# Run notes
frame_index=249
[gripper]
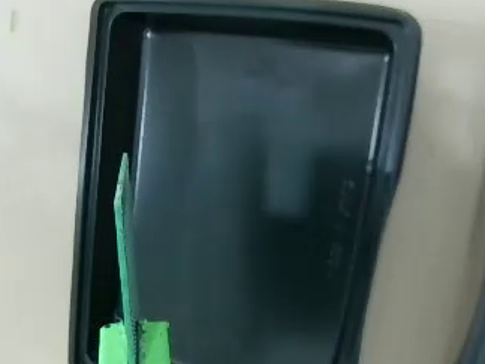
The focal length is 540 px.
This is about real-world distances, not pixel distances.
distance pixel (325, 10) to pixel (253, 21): 1.3in
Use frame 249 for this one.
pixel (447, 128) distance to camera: 8.3in
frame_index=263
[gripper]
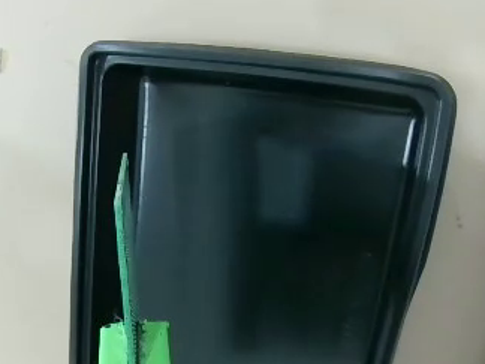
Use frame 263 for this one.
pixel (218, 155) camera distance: 8.7in
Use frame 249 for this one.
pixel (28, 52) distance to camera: 11.0in
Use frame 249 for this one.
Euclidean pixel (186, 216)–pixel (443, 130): 4.8in
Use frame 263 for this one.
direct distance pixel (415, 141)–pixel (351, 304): 2.7in
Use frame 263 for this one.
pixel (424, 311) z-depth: 7.8in
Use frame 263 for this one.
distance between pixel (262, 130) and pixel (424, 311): 3.7in
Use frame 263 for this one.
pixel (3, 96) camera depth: 10.3in
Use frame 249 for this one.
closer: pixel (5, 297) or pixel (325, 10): Pixel (325, 10)
